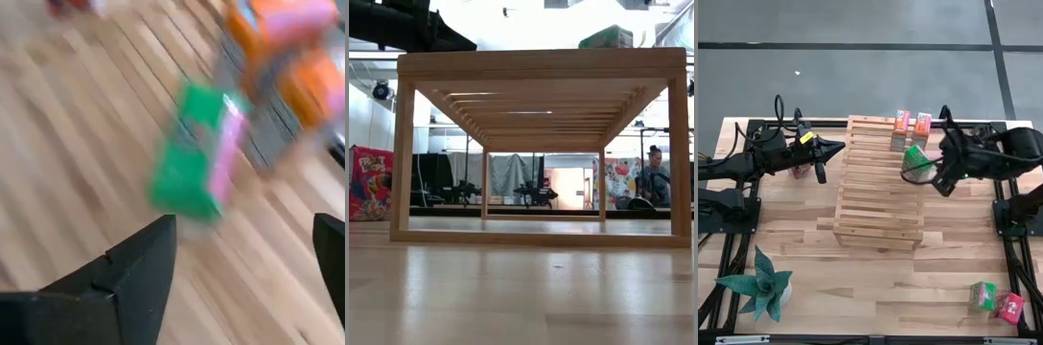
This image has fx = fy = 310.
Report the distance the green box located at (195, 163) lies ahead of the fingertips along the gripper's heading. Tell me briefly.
Still 0.061 m.
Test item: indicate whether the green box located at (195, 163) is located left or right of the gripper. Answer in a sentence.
It's left for the green box located at (195, 163).
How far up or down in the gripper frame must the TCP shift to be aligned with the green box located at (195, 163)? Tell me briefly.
0.003 m up in the wrist view.
